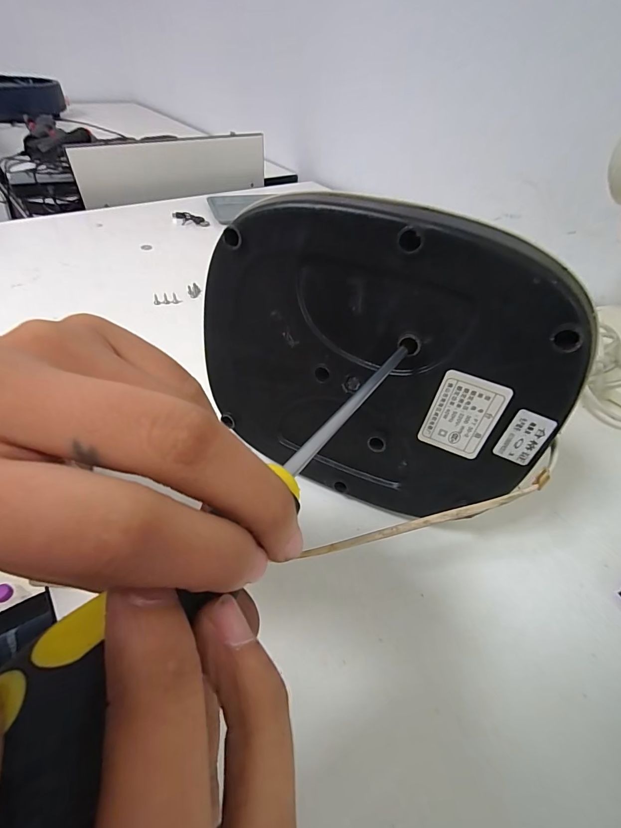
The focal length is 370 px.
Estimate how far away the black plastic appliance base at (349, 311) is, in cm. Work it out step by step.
Edge pixels: (203, 340), (597, 340)
True size ≈ 23.5 cm
Size in pixels = 597 - 203 = 394 px
Distance = focal length · true size / size in pixels = 370 · 23.5 / 394 = 22.1 cm
